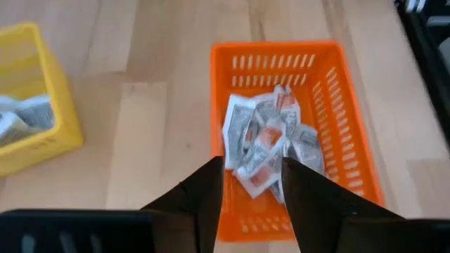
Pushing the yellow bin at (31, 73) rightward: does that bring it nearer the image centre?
yes
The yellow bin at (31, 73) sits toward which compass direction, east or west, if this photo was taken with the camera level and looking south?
east
